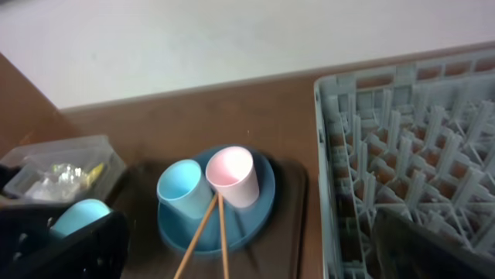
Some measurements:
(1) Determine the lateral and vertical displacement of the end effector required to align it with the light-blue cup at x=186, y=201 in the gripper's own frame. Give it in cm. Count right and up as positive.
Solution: -8.9, -17.2
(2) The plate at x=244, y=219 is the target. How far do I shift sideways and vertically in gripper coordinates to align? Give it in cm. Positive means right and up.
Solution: -0.3, -21.7
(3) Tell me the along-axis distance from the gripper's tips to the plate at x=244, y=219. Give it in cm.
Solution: 24.3
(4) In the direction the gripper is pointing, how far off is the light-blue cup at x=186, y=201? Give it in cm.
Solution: 23.1
